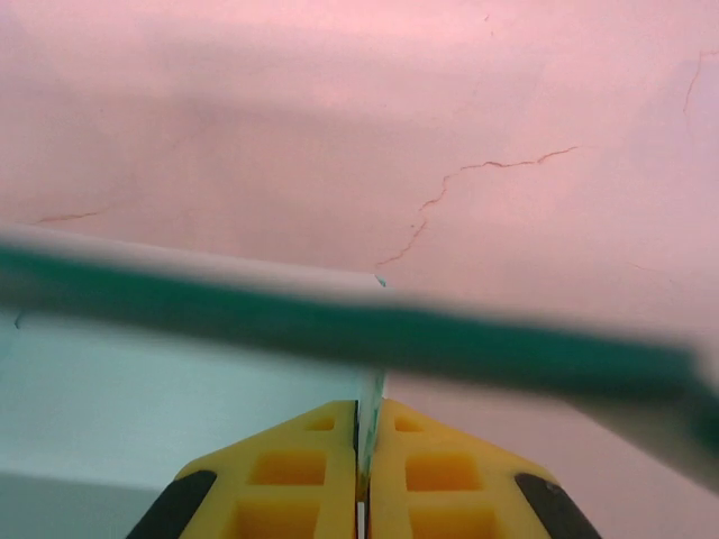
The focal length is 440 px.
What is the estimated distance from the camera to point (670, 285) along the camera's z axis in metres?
0.194

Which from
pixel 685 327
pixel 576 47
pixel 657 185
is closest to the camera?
pixel 685 327

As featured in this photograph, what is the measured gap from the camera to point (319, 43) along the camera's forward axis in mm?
248

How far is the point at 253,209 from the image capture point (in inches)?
8.03

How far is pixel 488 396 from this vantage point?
0.173m

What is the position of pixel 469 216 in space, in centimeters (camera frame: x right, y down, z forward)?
(5.2, -2.5, 20.6)

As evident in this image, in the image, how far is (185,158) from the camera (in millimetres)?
214

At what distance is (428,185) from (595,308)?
0.092 metres

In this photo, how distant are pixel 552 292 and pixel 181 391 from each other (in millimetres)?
159

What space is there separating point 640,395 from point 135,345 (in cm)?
20.4

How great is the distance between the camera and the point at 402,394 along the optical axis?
0.172 metres

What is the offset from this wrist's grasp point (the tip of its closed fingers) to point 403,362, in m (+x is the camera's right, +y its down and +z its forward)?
(0.017, 0.004, 0.084)

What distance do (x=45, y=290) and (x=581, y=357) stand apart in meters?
0.226

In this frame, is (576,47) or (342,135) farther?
(576,47)

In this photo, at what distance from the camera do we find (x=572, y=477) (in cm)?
16.2

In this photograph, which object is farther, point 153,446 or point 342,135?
point 342,135

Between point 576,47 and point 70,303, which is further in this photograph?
point 576,47

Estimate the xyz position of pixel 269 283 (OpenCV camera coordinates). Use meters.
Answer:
(-0.038, 0.006, 0.190)

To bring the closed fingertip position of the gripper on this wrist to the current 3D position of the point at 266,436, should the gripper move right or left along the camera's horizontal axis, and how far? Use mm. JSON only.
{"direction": "left", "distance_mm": 17}

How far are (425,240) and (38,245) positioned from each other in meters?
0.172

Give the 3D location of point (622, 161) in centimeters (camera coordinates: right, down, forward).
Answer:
(13.4, -5.5, 22.1)

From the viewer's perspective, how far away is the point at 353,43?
0.249 metres

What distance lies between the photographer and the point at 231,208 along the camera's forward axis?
204mm

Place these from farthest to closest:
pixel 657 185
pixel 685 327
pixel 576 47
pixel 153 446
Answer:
pixel 576 47
pixel 657 185
pixel 685 327
pixel 153 446

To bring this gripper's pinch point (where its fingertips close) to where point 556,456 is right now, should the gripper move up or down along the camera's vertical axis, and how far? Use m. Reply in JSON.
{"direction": "down", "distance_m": 0.037}

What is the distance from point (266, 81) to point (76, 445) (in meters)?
0.190

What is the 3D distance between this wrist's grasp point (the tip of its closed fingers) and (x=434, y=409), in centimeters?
8.4
